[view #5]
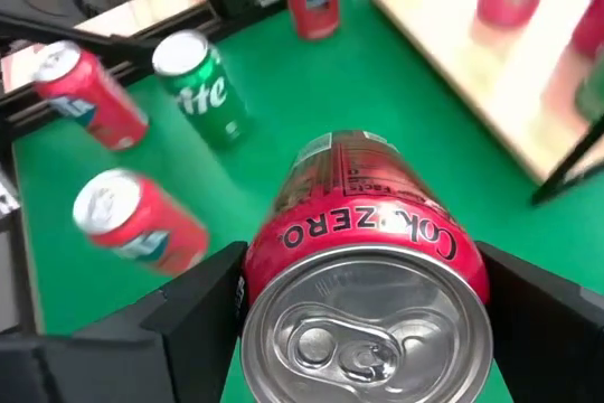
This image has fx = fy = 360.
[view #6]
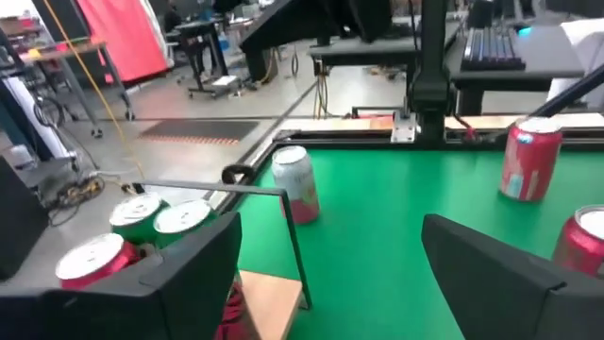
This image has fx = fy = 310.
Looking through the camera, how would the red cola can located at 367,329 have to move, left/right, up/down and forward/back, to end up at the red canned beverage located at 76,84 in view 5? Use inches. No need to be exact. Left: 10 inches, then up: 6 inches, then forward: 11 inches.
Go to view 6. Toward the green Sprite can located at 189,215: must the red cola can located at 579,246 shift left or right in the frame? Left.
